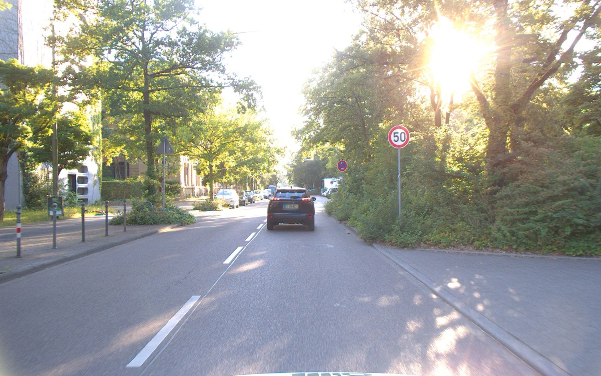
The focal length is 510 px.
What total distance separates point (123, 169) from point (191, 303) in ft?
244

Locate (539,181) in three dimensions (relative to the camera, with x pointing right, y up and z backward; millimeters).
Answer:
(5313, 70, -11485)

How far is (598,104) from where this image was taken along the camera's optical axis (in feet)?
79.2

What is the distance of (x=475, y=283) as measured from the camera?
7.87 m

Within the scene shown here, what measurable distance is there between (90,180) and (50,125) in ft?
46.7

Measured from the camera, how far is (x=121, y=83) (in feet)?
66.7

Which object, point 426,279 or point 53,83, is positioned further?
point 53,83

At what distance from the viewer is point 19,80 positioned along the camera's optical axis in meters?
21.1

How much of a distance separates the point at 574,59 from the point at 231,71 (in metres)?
13.7

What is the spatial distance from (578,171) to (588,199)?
0.60 meters

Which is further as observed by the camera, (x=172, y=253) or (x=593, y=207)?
(x=172, y=253)

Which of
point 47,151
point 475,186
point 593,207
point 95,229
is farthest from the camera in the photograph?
point 47,151

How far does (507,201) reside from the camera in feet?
45.5

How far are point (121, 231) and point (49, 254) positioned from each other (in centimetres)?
642

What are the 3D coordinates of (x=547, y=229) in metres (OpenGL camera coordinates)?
(5.07, -0.89, -10.59)

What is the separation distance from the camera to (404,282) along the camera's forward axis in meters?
8.26

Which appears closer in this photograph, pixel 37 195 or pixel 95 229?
pixel 95 229

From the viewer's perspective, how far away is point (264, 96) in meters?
22.8

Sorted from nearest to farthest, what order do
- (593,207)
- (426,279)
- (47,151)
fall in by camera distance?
(426,279) → (593,207) → (47,151)

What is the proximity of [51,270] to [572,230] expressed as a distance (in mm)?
10420

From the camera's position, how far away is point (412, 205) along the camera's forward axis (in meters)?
15.2

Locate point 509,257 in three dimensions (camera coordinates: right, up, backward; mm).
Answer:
(4192, -1415, -10385)

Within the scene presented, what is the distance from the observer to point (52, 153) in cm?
2614
